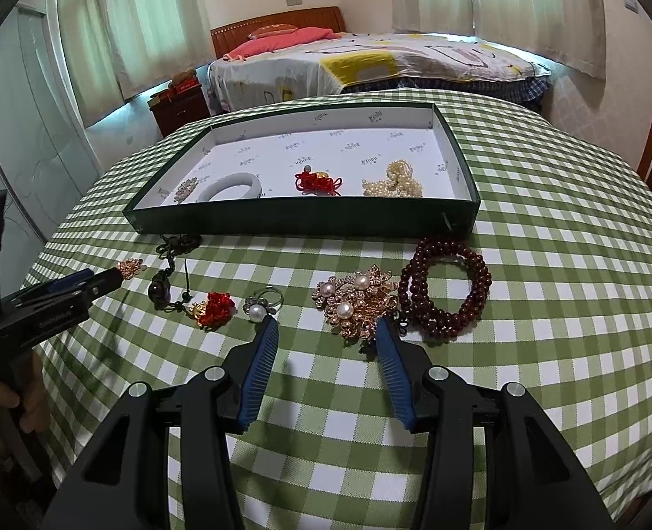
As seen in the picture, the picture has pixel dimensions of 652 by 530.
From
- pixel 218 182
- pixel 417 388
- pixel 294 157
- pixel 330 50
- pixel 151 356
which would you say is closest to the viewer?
pixel 417 388

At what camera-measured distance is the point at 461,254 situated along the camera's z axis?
16.2 cm

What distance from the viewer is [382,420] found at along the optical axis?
112 mm

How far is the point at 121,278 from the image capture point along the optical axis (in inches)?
7.33

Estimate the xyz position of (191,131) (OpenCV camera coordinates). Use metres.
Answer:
(-0.291, -0.285, 0.475)

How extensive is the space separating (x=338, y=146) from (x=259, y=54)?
75.97 inches

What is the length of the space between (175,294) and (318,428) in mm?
145

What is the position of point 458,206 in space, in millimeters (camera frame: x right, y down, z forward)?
(83, -36, 151)

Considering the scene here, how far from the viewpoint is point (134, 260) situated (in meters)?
0.221

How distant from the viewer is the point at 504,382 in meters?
0.109

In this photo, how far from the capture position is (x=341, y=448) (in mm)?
106

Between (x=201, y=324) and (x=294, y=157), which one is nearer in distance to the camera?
(x=201, y=324)

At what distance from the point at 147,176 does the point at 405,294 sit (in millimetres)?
442

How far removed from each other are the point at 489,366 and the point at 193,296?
0.655 ft

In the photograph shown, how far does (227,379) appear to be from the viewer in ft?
0.245

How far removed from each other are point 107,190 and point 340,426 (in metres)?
0.567

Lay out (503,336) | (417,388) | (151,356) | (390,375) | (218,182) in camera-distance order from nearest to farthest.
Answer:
(417,388)
(390,375)
(503,336)
(151,356)
(218,182)

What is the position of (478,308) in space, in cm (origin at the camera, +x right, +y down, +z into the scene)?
(8.6, 2.5, 13.2)

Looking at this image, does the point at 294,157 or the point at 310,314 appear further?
the point at 294,157

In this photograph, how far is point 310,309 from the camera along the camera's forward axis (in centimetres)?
16.0

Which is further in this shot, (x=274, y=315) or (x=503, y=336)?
(x=274, y=315)

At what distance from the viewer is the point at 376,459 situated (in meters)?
0.100

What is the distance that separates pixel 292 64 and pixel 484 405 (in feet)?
2.686
